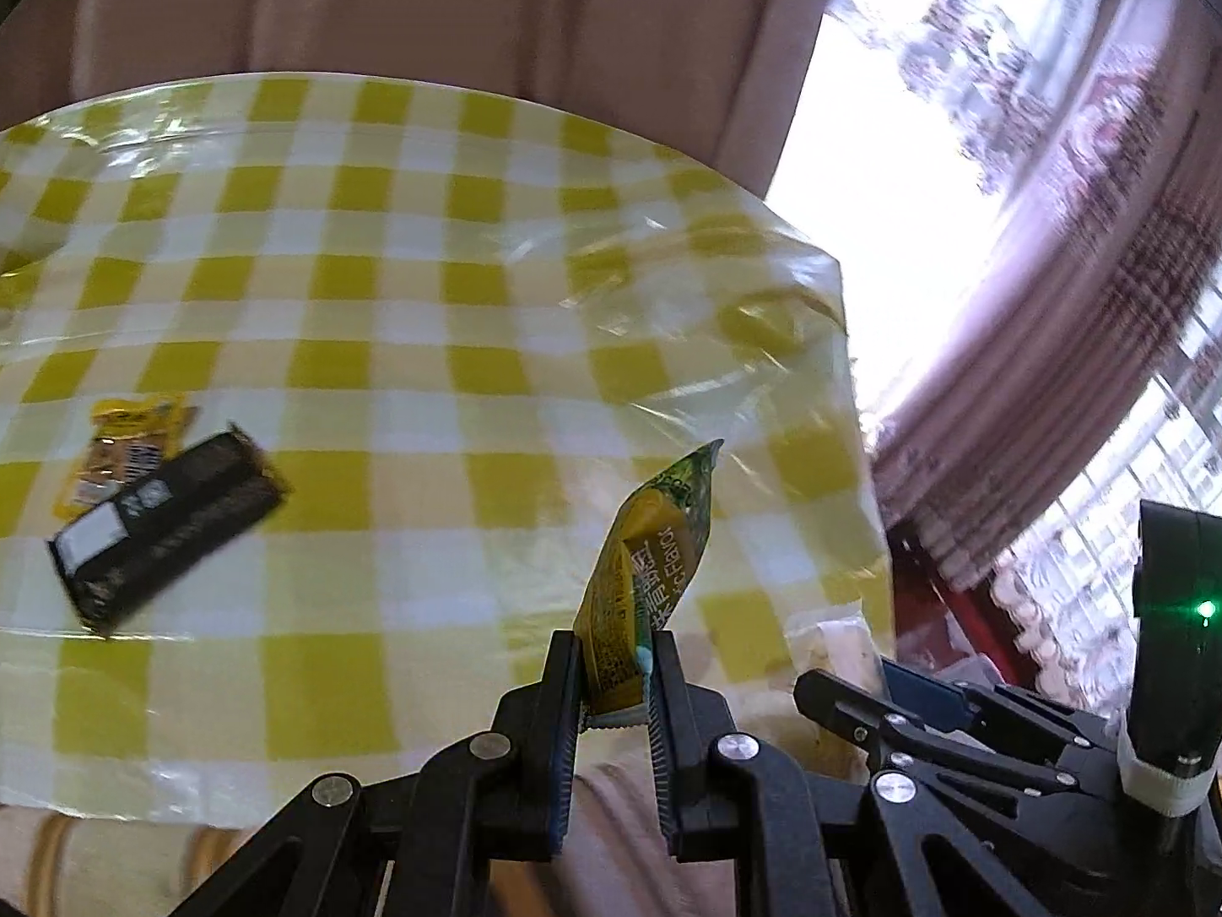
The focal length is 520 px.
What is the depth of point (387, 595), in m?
0.230
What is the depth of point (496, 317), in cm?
40.6
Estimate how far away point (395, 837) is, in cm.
6.1
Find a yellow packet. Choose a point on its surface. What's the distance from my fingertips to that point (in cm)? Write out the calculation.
Where the fingertips would meet: pixel (607, 644), depth: about 13.1 cm
Yellow packet: pixel (661, 528), depth: about 11.0 cm
Forward = object depth - fingertip depth = 11.0 - 13.1 = -2.1 cm
Right of the fingertips: about 1.1 cm
Down from the fingertips: about -3.1 cm
Straight-line distance = sqrt(forward^2 + right^2 + down^2) = sqrt((-2.1)^2 + 1.1^2 + (-3.1)^2) = 3.9 cm
